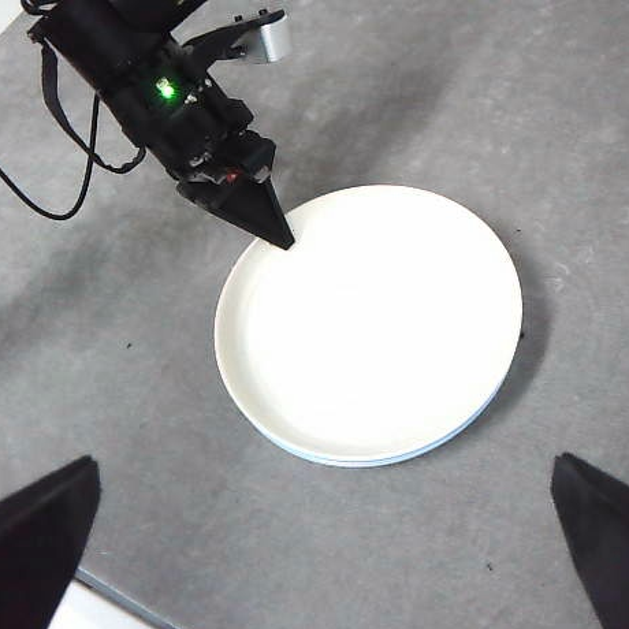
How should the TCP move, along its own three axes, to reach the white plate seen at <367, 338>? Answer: 0.029 metres to the right, 0.092 metres down, 0.295 metres forward
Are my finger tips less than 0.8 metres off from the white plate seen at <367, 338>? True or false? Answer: true
